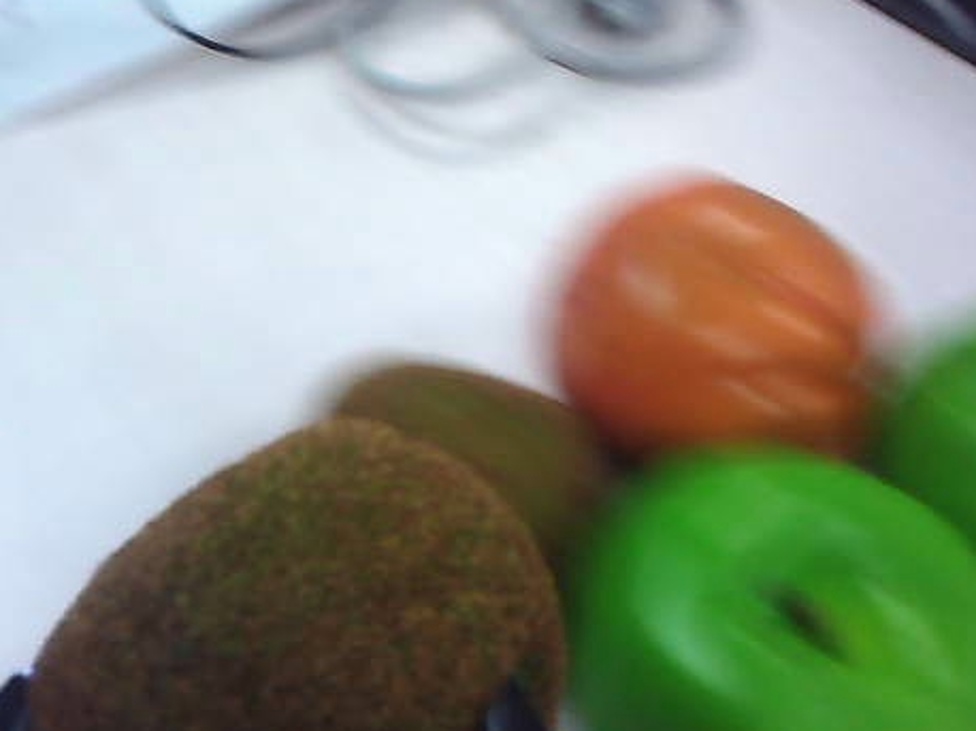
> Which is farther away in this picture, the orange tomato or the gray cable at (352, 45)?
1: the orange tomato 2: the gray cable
2: the gray cable
